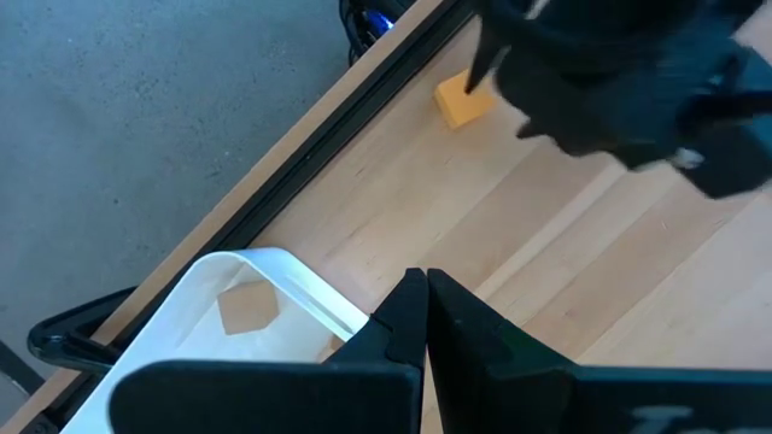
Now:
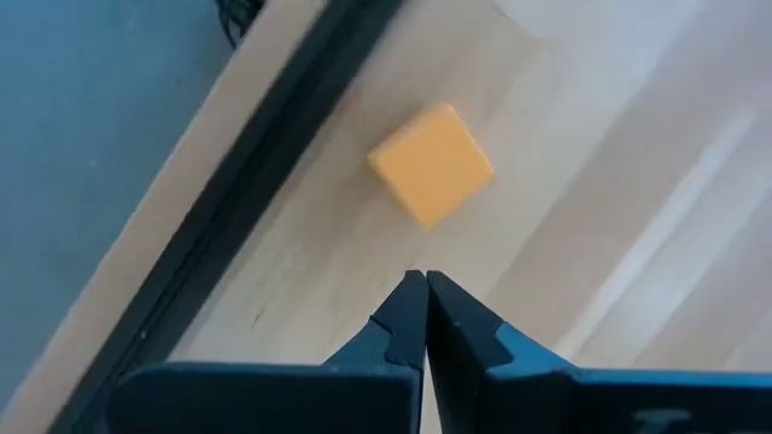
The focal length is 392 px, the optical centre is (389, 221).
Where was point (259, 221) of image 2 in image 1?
[375, 118]
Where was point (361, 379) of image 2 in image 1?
on the gripper
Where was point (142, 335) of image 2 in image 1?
[307, 157]
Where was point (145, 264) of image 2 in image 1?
[318, 123]
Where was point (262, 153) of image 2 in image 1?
[387, 78]
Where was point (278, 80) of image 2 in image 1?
[402, 45]
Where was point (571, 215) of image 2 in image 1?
[550, 154]
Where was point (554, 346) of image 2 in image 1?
[529, 238]
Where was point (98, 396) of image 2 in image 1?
[278, 183]
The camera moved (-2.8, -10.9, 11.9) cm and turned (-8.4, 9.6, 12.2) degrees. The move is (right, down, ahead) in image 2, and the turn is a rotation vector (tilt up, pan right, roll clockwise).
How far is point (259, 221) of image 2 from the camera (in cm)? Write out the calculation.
Match in image 1: (375, 118)
Lens distortion: small
Without the rotation = (375, 118) rotated by (8.4, -9.6, -12.2) degrees = (276, 63)
Parallax in y = 63 − 221 = -158 px
Pixels from centre = 63 − 221 = -158 px
Depth = (focal length × move down − pixels from centre × move ahead) ÷ parallax = (392 × (-10.9) − (-158) × 11.9) ÷ (-158) = (-4272.8 − (-1880.2)) ÷ (-158) = -2392.6 ÷ (-158) = 15.1 cm
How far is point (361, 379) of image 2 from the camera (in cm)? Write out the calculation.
Match in image 1: it moves with the camera, so can't triangulate
Depth by eye ≈ 3.5 cm
